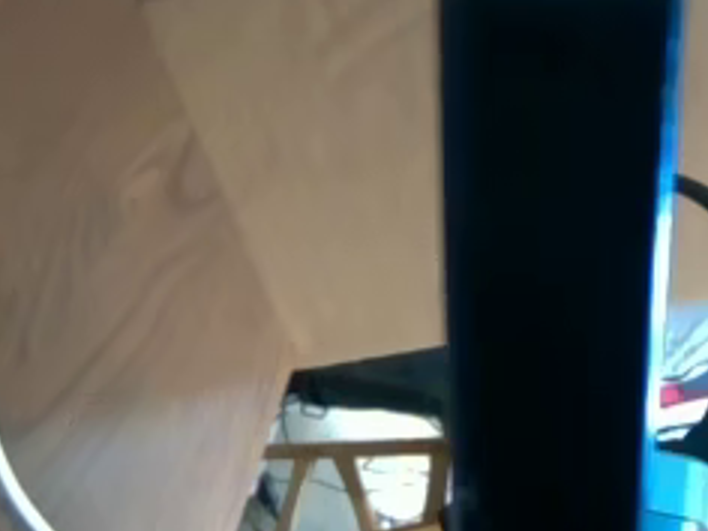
**Question:** how far is it the spot at (13,511) to the spot at (379,511)
Give it in cm. A rough figure will do.
**Answer:** 233

**Question:** Is distance camera to the spot at (499,271) smaller than 10 centimeters?
**Answer:** Yes.

**Question:** Check: the spot at (406,475) nearer than 600 centimeters to camera?
**Answer:** Yes.

**Question:** Say the depth of the spot at (13,511). Give it in cm. A rough figure will do.
**Answer:** 61

